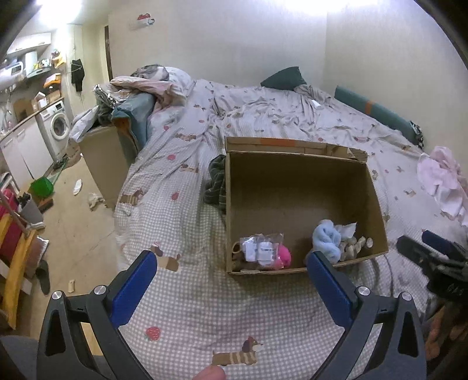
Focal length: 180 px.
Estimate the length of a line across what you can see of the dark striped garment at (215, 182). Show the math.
Actual span ≈ 11.6 cm
Edges: (215, 157), (215, 206)
Span in the image = 206 - 157 = 49 px
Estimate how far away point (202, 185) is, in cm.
44.3
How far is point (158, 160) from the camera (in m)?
0.49
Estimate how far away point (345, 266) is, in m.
0.28
